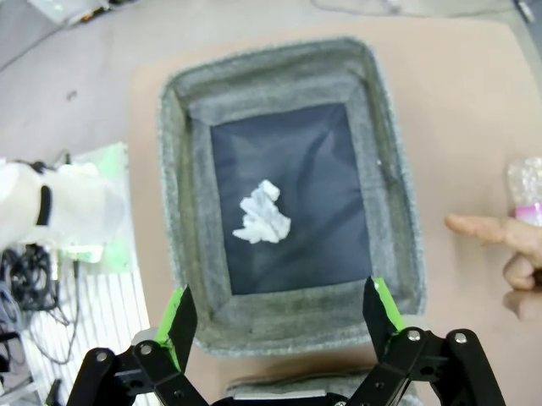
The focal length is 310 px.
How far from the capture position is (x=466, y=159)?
0.323 m

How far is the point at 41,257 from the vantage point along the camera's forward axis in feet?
1.737

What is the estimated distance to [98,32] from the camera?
149.6 centimetres

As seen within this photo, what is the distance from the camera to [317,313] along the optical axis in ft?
1.056

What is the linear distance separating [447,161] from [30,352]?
0.940 metres

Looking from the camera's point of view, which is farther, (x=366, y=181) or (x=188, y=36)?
(x=188, y=36)

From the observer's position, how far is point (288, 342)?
0.853 ft

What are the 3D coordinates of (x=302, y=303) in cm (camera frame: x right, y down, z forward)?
(3.7, 10.2, 33.0)

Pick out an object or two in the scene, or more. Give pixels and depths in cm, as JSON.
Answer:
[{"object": "white paper wad", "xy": [263, 214], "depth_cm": 33.1}]

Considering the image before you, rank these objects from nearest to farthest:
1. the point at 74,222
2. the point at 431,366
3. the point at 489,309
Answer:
the point at 431,366, the point at 489,309, the point at 74,222

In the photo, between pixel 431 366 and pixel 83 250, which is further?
pixel 83 250

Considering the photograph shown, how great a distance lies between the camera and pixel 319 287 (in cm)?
33.2

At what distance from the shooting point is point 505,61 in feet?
1.050

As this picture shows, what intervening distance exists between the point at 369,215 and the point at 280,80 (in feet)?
0.598

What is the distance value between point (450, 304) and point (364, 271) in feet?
0.397

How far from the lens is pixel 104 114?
1.407m

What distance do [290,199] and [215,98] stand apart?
0.488 ft

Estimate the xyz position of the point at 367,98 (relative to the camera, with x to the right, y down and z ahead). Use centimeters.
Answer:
(11.0, -12.6, 32.0)
